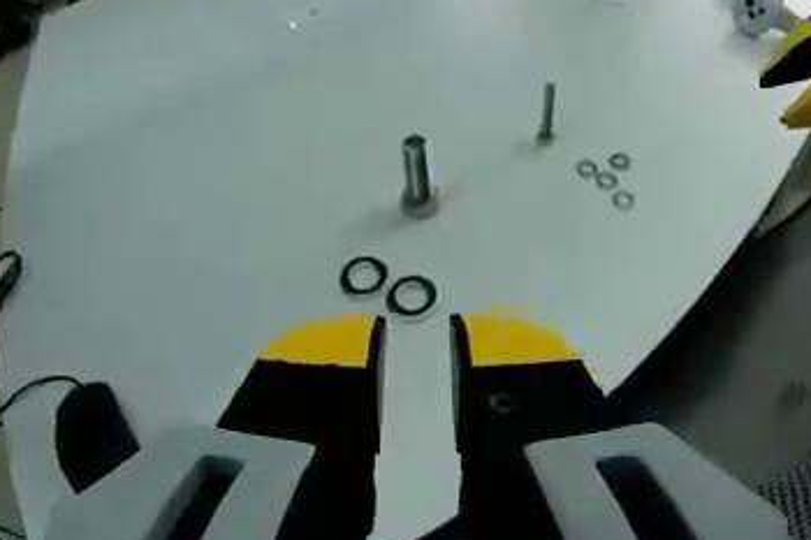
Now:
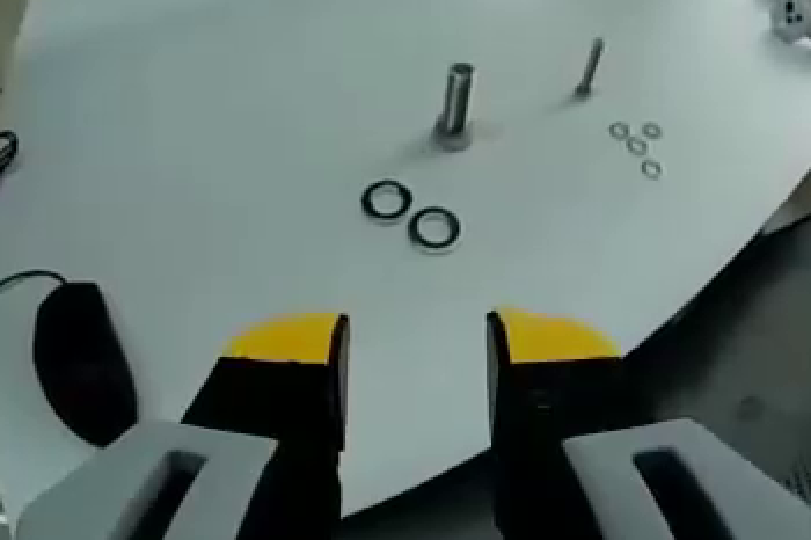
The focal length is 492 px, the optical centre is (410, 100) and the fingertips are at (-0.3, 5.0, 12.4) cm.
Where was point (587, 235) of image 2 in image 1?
[564, 277]
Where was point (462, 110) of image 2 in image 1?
[424, 179]
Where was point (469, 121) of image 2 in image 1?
[433, 188]
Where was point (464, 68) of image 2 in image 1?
[417, 140]
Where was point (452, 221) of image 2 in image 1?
[428, 287]
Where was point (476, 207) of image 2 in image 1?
[450, 269]
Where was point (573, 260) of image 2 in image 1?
[552, 304]
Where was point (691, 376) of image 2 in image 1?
[715, 380]
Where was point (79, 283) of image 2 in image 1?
[92, 384]
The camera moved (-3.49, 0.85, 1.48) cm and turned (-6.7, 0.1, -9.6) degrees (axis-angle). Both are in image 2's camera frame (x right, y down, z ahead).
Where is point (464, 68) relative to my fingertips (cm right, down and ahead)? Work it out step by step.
In image 1: (417, 140)
Lens distortion: small
Corrected for the turn = (417, 140) rotated by (6.7, -0.1, 9.6) degrees = (414, 83)
Parallax in x = 414 - 464 = -50 px
Pixels from centre = 414 - 410 = 4 px
Depth = (focal length · move right - pixels from centre · move ahead) / parallax = (492 · (-3.49) - 4 · 1.48) / (-50) = (-1717.08 - 5.92) / (-50) = -1723 / (-50) = 34.5 cm
Right of the camera = (x - centre x) · depth / focal length = (464 - 410) · 34.5 / 492 = 3.8 cm
Down from the camera = (y - centre y) · depth / focal length = (68 - 100) · 34.5 / 492 = -2.2 cm
From the fingertips = (right, down, depth) - fingertips = (3.8, -2.2, 34.5) - (-0.3, 5.0, 12.4) = (4.1, -7.2, 22.1) cm
Between the fingers? no
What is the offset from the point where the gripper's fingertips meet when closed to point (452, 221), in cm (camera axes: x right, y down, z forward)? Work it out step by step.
In image 1: (428, 287)
Lens distortion: small
Corrected for the turn = (428, 287) rotated by (6.7, -0.1, 9.6) degrees = (401, 224)
Parallax in x = 401 - 452 = -51 px
Pixels from centre = 401 - 410 = -9 px
Depth = (focal length · move right - pixels from centre · move ahead) / parallax = (492 · (-3.49) - (-9) · 1.48) / (-51) = (-1717.08 - (-13.32)) / (-51) = -1703.76 / (-51) = 33.4 cm
Right of the camera ≈ 2.9 cm
Down from the camera ≈ 8.5 cm
From the fingertips = (right, down, depth) - fingertips = (2.9, 8.5, 33.4) - (-0.3, 5.0, 12.4) = (3.2, 3.5, 21.0) cm
Between the fingers? no
